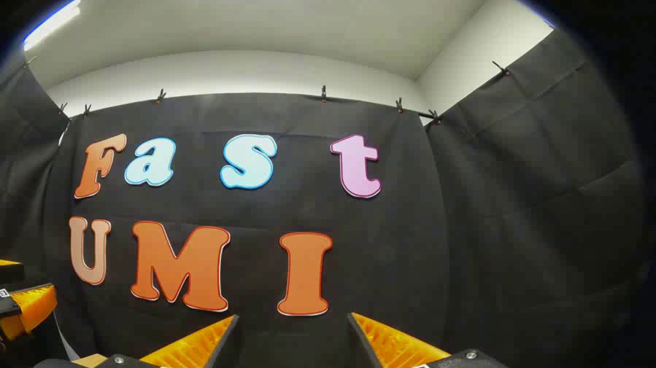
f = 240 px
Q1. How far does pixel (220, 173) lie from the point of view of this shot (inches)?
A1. around 29.9 inches

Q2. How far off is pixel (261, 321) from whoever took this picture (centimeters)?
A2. around 56.9 centimeters

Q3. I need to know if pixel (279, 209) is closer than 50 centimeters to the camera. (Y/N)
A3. N

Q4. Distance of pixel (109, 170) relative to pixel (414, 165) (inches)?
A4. around 50.8 inches

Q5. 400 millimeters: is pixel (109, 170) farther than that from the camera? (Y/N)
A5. Y

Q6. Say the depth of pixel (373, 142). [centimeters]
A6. around 105.4 centimeters

